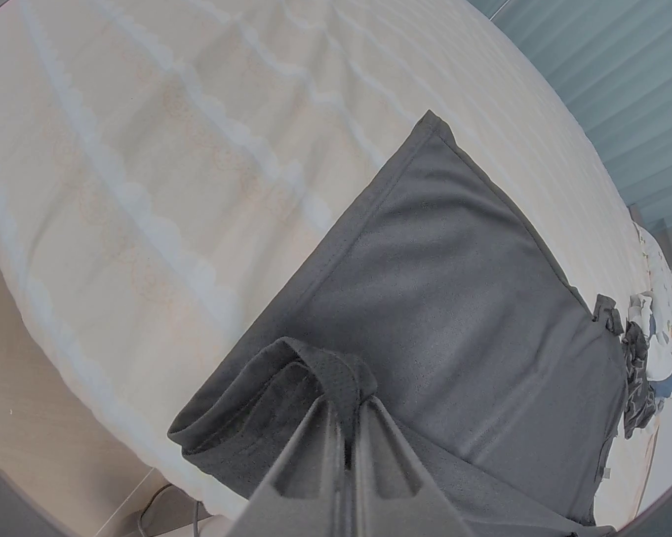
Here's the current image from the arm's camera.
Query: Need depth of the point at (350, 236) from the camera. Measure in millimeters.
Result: 155 mm
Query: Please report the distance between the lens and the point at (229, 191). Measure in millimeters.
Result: 137 mm
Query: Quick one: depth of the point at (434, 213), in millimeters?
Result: 185 mm
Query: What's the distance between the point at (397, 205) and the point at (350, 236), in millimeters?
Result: 47 mm
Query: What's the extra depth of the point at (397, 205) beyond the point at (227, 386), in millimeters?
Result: 69 mm
